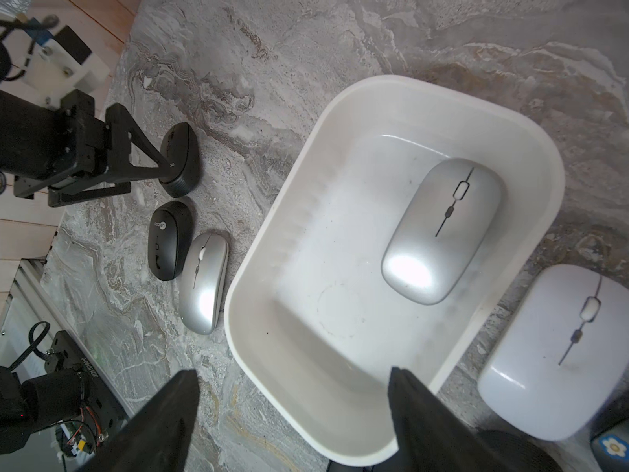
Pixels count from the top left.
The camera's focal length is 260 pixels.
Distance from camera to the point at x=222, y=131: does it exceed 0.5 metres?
no

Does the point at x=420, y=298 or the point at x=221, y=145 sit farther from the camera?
As for the point at x=420, y=298 and the point at x=221, y=145, the farther away is the point at x=221, y=145.

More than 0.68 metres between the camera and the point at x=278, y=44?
no

